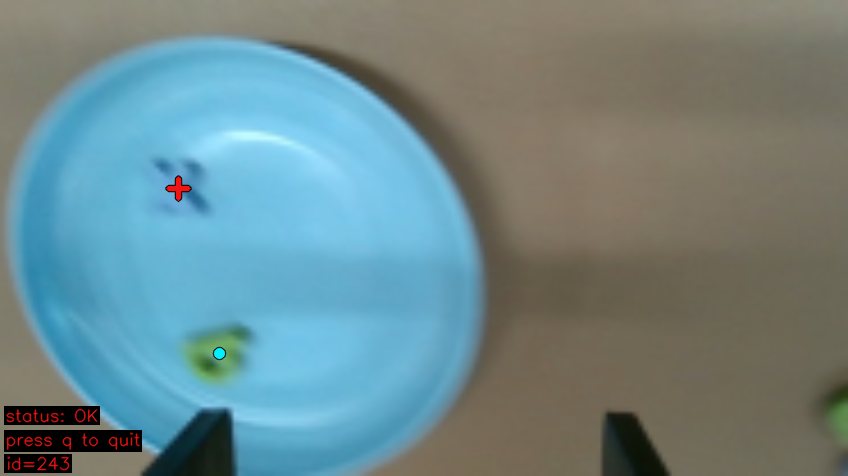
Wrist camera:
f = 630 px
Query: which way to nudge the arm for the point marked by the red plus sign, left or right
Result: left
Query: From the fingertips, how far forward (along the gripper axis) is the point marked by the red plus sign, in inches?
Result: 4.2 inches
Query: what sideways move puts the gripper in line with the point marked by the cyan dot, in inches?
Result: 3.9 inches to the left
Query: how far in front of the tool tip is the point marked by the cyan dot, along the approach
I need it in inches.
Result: 4.8 inches
